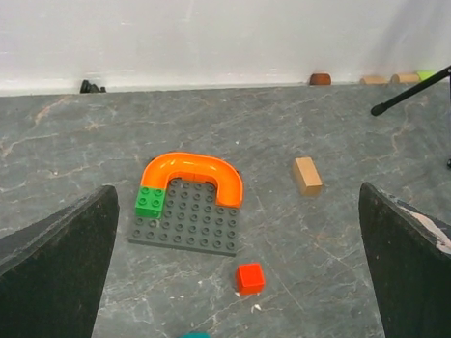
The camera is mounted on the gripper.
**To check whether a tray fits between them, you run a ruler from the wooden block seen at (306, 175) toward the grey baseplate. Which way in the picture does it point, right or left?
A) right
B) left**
B

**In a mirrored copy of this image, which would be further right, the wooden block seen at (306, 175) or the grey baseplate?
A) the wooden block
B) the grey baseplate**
B

